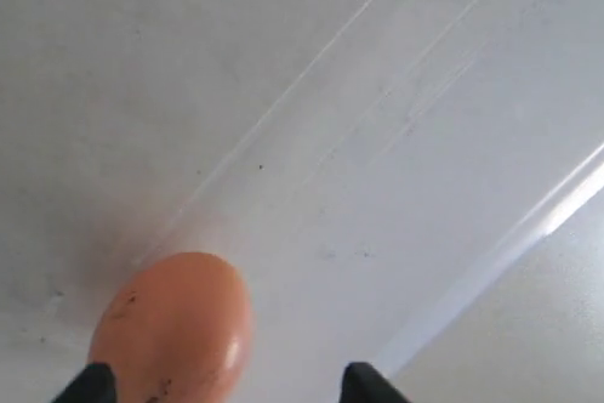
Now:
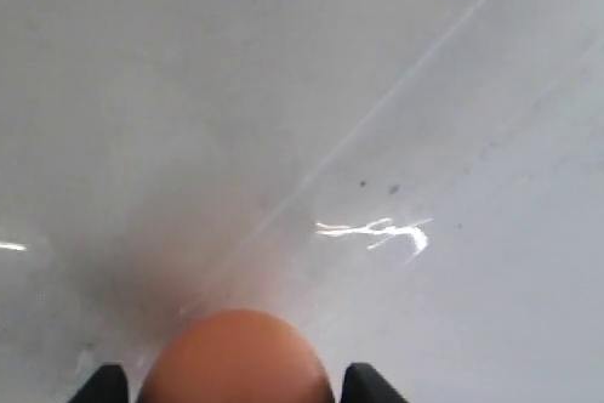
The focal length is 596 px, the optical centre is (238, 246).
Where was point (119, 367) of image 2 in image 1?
on the gripper
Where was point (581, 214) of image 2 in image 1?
[292, 277]
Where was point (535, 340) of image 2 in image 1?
[280, 375]
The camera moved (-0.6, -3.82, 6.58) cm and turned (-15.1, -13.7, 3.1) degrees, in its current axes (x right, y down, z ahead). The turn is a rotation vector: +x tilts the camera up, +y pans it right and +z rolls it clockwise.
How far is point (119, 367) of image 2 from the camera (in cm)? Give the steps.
Same point in image 1: it moves with the camera, so can't triangulate
Depth ≈ 11.6 cm
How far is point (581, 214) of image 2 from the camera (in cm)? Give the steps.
Same point in image 1: (292, 277)
Lens distortion: small
Without the rotation = (292, 277) rotated by (15.1, 13.7, -3.1) degrees = (443, 107)
Parallax in x = 443 - 581 = -138 px
Pixels from centre = 443 - 238 = 205 px
Depth = (focal length · move right - pixels from centre · move ahead) / parallax = (596 · (-0.6) - 205 · 6.58) / (-138) = (-357.6 - 1348.9) / (-138) = -1706.5 / (-138) = 12.4 cm
